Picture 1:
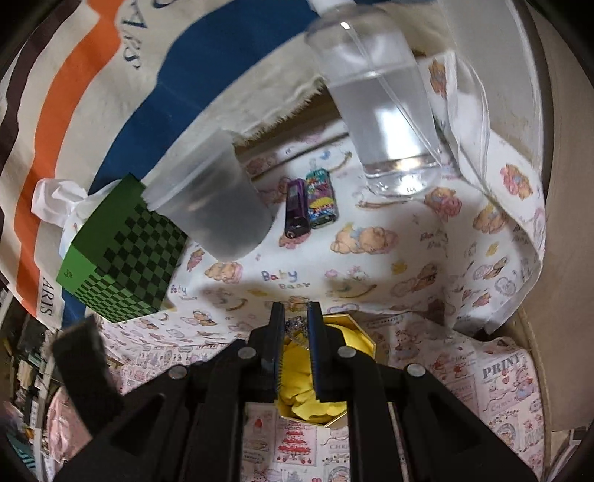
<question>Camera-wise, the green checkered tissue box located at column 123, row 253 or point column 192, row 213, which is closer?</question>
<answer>point column 192, row 213</answer>
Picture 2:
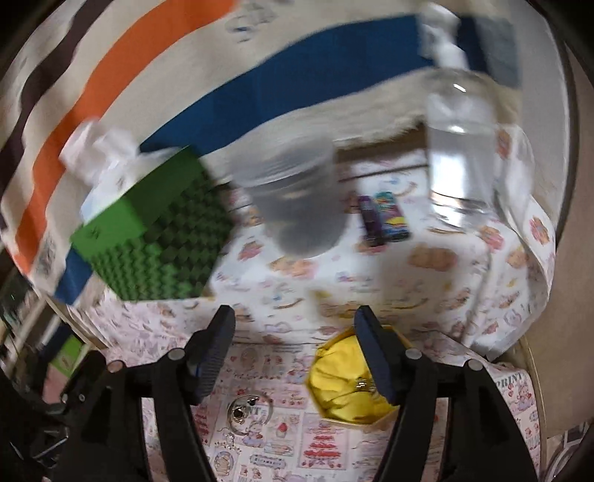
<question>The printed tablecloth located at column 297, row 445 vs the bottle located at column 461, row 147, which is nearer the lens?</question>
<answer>the bottle</answer>
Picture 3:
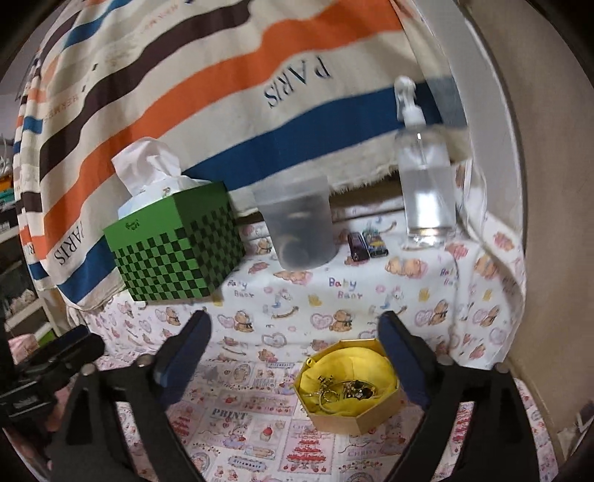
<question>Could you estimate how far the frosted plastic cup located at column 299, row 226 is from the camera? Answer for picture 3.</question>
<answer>25.8 centimetres</answer>
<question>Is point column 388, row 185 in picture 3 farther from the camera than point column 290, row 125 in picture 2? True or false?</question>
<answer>true</answer>
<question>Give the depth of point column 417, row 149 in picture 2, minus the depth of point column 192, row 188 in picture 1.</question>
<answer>7.3 centimetres</answer>
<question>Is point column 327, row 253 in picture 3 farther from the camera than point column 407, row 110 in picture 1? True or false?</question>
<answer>true</answer>
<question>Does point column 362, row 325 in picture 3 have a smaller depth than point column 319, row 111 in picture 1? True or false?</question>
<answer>false</answer>
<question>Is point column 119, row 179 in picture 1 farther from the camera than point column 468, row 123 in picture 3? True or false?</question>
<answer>true</answer>
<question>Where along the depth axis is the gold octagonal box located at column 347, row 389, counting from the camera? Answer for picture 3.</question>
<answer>22.3 centimetres</answer>
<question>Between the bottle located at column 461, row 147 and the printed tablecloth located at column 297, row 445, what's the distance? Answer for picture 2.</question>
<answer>35.2 centimetres</answer>
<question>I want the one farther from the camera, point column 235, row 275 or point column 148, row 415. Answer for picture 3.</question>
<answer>point column 235, row 275</answer>
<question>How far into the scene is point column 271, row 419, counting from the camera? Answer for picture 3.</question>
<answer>21.8 centimetres</answer>
